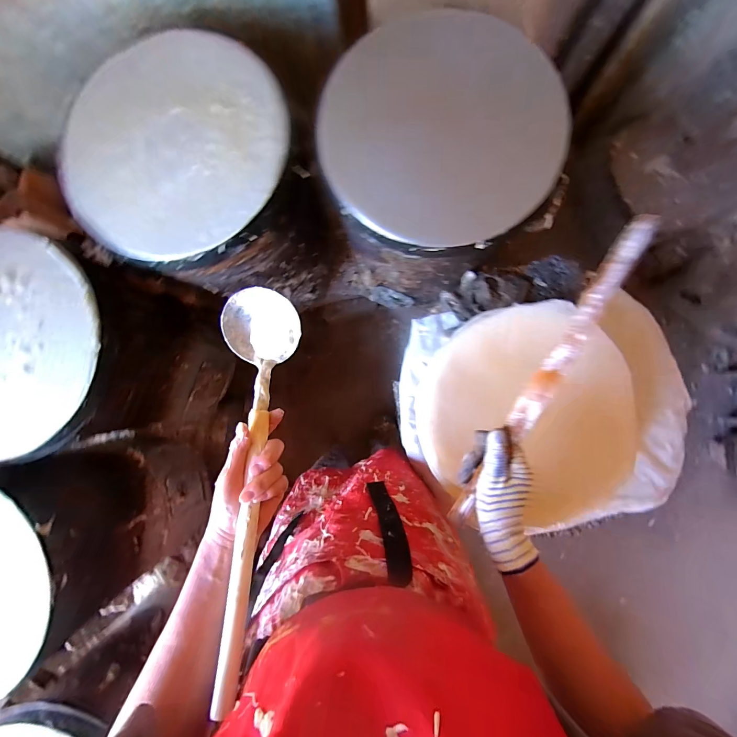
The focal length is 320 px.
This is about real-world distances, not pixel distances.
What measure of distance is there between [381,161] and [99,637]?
1138 mm

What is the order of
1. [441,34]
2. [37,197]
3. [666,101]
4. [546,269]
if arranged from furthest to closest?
[666,101] > [37,197] > [546,269] > [441,34]

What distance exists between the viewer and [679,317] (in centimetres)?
123.4

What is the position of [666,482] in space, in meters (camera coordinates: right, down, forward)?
(0.606, 0.232, 0.660)

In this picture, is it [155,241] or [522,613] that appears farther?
[155,241]

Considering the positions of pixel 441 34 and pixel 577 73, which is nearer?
pixel 441 34

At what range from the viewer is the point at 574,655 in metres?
0.309

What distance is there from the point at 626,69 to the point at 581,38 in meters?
0.190

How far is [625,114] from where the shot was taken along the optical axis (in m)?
1.064

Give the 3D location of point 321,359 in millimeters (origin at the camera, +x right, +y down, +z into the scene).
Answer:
(-194, -37, 1329)

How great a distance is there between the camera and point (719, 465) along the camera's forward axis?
1196 millimetres

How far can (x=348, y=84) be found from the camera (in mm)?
506

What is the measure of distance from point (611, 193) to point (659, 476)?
93.8cm

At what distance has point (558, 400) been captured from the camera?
61.0 centimetres

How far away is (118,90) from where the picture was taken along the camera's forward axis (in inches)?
19.81

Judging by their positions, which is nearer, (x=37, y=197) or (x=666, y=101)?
(x=37, y=197)

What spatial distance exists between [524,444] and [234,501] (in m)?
0.528

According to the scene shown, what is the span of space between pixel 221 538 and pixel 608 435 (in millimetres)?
637

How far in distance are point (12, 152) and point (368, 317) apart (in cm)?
110.3

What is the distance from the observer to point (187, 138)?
51.2 cm

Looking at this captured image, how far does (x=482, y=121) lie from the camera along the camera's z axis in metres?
0.539

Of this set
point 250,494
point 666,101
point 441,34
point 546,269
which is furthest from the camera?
point 666,101

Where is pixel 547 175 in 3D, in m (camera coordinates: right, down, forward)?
(0.285, -0.308, 0.519)
